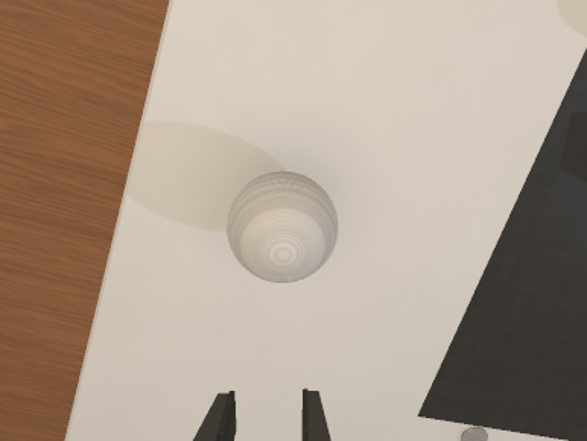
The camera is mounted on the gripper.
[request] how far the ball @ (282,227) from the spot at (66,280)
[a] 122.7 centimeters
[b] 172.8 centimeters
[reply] a
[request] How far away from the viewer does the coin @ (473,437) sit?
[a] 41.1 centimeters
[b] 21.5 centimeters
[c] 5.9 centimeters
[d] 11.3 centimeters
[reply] a
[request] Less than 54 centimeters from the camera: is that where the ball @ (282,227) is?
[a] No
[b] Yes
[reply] b
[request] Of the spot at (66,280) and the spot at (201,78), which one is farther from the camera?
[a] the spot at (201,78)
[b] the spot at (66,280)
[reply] b
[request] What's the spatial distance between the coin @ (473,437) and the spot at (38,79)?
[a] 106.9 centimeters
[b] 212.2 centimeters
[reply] a
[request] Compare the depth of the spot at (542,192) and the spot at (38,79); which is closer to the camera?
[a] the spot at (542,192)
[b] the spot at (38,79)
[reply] a
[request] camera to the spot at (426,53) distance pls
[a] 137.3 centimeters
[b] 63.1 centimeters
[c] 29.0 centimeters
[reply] c
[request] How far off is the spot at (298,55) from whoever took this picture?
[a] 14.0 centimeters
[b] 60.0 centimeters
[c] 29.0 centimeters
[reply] c
